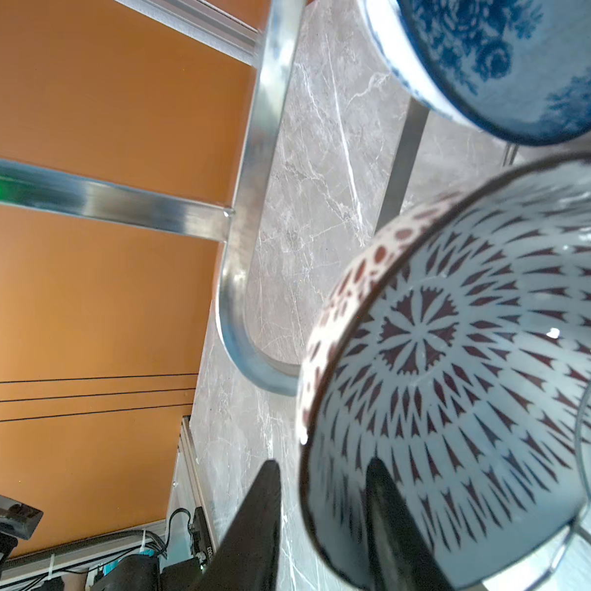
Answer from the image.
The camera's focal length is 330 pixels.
To reach the dish rack at [36, 187] from the image centre, should the gripper move towards or away from the image's right edge? -> Away from.
To make the centring error on the dish rack at [36, 187] worse, should the camera be rotated right or left? -> Right.
